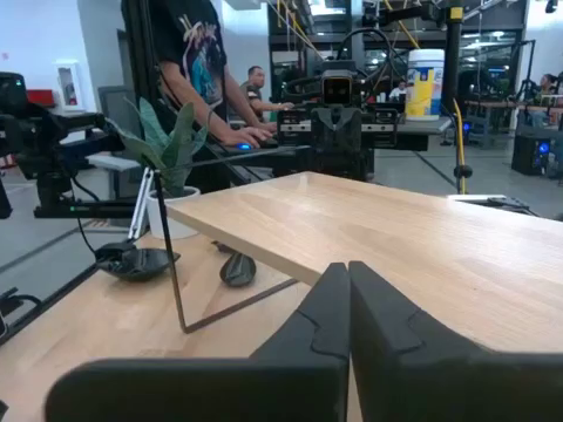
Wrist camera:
**Question:** Is the point at 562,83 more distant from the camera than 2000 mm?
1: Yes
2: No
**Answer:** 1

**Question:** Looking at this photo, what's the depth of the point at 187,308?
1: 466 mm
2: 664 mm
3: 946 mm
**Answer:** 1

**Question:** Is the point at 543,36 more than 10000 mm from where the picture was taken?
1: No
2: Yes
**Answer:** 1

